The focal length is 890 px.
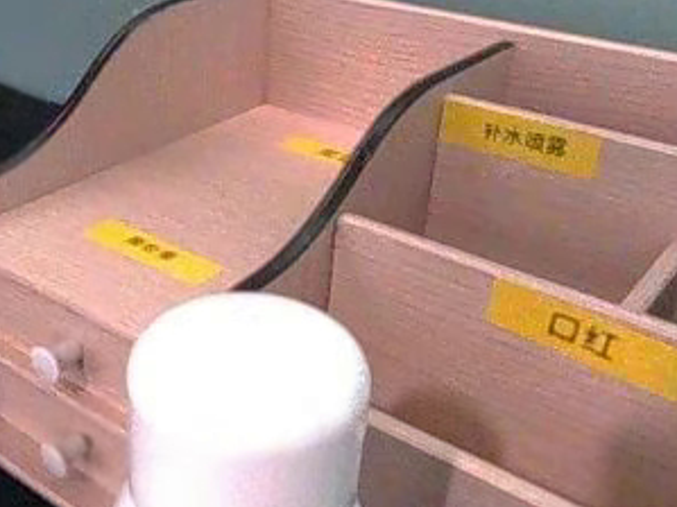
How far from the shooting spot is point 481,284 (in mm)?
242

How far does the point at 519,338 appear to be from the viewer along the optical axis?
0.242m

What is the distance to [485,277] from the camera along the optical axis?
0.241m

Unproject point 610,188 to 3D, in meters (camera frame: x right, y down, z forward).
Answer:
(0.078, -0.019, 0.279)

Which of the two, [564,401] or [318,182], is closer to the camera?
[564,401]

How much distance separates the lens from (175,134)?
356 mm

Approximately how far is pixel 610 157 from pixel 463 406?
0.084 meters

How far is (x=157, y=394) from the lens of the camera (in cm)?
11.0

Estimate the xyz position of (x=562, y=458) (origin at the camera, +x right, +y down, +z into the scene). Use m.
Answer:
(0.059, 0.055, 0.250)

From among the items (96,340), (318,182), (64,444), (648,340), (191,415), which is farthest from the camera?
(318,182)

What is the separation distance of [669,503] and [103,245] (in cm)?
17.5

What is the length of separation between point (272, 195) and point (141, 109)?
0.063 m

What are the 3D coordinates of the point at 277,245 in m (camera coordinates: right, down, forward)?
(-0.020, -0.002, 0.287)

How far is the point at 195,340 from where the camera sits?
11.7 centimetres

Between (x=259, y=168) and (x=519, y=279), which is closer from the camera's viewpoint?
(x=519, y=279)

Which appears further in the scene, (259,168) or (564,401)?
(259,168)

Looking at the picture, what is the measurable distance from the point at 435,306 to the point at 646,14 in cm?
19.9

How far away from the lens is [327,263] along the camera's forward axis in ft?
0.866

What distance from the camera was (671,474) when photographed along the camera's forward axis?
0.234 m

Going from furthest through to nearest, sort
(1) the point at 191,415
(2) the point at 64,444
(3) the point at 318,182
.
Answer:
(3) the point at 318,182 > (2) the point at 64,444 > (1) the point at 191,415

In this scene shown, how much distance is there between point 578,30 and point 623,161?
0.492ft

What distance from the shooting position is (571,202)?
0.939 ft

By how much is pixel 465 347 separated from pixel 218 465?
0.502 feet
